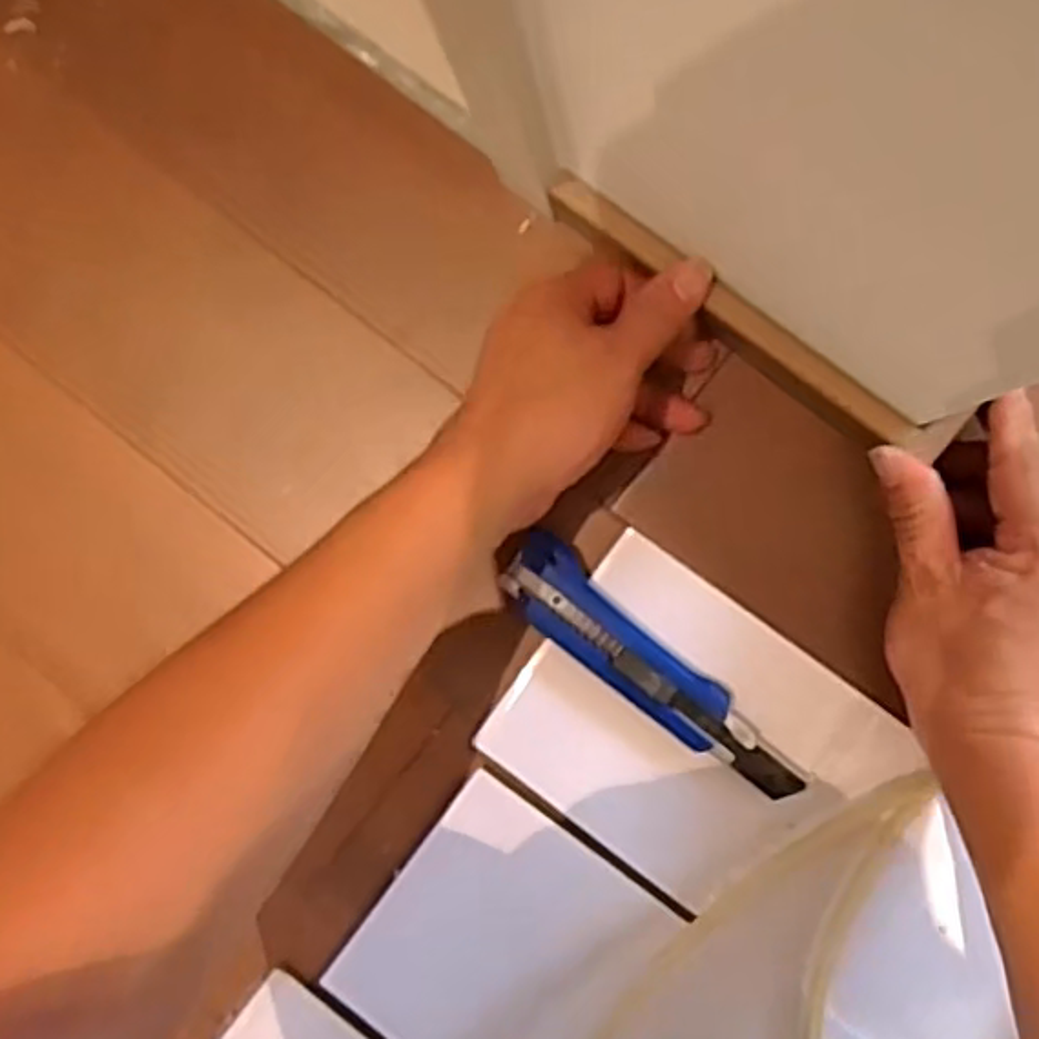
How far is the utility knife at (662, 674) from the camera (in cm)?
48.3
